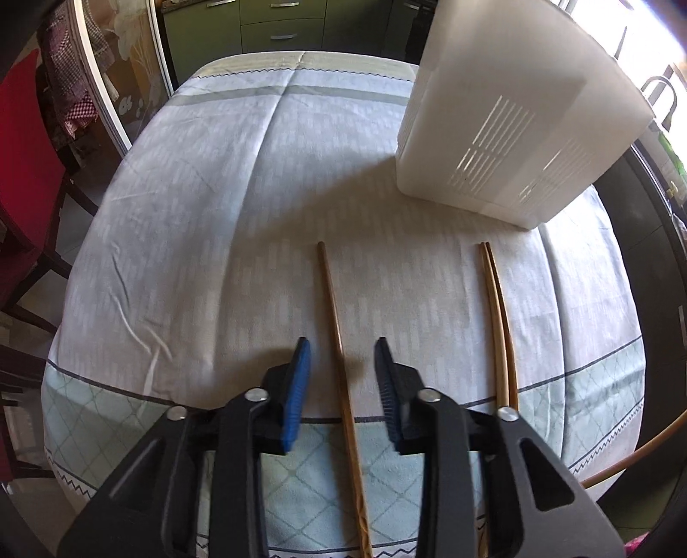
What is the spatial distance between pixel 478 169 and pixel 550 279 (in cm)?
11.3

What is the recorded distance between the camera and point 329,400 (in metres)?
0.12

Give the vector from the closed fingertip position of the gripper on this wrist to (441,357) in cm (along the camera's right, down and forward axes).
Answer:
(5.6, 0.7, 0.4)

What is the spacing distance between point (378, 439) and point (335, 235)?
116mm

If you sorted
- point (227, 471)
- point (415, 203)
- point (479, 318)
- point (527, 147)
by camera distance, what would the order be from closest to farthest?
point (227, 471) < point (527, 147) < point (479, 318) < point (415, 203)

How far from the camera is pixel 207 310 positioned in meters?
0.13

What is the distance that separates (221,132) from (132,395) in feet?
0.68

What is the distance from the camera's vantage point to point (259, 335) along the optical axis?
0.13 m

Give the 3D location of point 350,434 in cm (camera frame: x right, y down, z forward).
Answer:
(0.4, 7.5, 11.4)

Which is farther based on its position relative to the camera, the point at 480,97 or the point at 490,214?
the point at 490,214

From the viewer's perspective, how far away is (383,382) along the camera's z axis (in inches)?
3.61

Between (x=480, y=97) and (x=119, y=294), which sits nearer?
(x=480, y=97)

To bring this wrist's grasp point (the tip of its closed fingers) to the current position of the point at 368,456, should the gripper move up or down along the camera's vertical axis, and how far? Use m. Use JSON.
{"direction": "down", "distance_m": 0.053}

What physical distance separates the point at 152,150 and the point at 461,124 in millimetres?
242

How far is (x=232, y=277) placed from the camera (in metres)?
0.14

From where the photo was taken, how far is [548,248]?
17.6 cm

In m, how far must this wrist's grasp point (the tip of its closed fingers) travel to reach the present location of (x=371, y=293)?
0.04

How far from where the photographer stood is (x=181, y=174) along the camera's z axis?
16.2 cm

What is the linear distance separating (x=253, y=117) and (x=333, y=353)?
0.678 ft

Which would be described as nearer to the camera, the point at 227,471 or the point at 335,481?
the point at 227,471

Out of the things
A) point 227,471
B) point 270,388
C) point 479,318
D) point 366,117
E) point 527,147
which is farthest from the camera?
point 366,117

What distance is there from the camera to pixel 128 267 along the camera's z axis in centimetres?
13.1

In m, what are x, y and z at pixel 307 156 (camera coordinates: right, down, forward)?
(-0.025, -0.091, 0.177)

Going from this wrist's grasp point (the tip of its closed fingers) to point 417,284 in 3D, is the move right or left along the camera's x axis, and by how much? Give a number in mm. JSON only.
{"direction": "right", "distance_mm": 45}

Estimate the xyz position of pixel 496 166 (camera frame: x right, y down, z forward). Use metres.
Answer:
(0.093, -0.069, 0.128)

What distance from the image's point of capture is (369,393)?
0.12 metres

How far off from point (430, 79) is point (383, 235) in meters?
0.10
